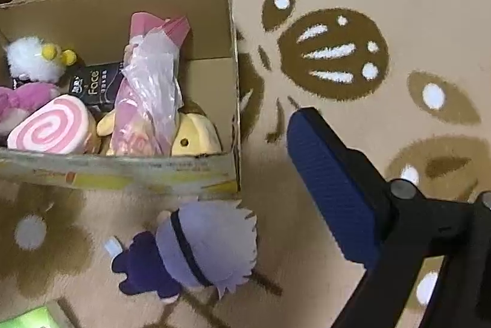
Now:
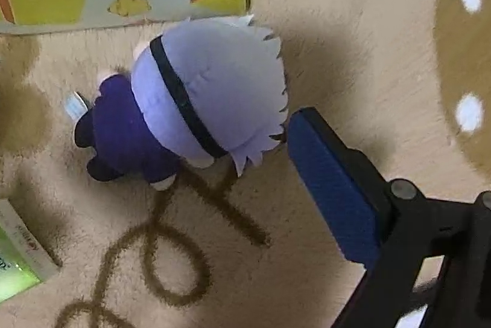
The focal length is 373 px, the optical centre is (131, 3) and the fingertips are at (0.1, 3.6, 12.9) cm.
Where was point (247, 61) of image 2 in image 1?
[232, 235]
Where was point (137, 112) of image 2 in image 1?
[158, 257]
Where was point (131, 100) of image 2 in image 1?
[155, 250]
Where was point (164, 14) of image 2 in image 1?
[180, 192]
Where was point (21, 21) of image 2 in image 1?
[76, 184]
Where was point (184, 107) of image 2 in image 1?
[189, 258]
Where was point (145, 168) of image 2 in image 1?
[159, 289]
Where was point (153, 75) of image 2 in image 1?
[172, 239]
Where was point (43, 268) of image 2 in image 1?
out of view
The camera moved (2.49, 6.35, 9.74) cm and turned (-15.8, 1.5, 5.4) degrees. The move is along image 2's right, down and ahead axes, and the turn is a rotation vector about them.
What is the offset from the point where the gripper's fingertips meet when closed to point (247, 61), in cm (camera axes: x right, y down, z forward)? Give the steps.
Same point in image 1: (232, 235)
Lens distortion: too large to triangulate
Depth ≈ 15.8 cm
Right of the camera ≈ 5.1 cm
Down from the camera ≈ 2.6 cm
Offset = (right, down, depth) - fingertips = (5.1, 2.6, 15.8) - (0.1, 3.6, 12.9) = (5.0, -1.0, 2.9) cm
Would the fingertips close on that exact spot? no
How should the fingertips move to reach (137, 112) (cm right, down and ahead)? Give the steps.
Same point in image 1: (158, 257)
Lens distortion: too large to triangulate
Depth ≈ 16.7 cm
Right of the camera = (x - centre x) · depth / focal length = (137 - 131) · 16.7 / 373 = 0.3 cm
Down from the camera = (y - centre y) · depth / focal length = (112 - 3) · 16.7 / 373 = 4.9 cm
Offset = (right, down, depth) - fingertips = (0.3, 4.9, 16.7) - (0.1, 3.6, 12.9) = (0.2, 1.3, 3.8) cm
Would the fingertips close on that exact spot? no
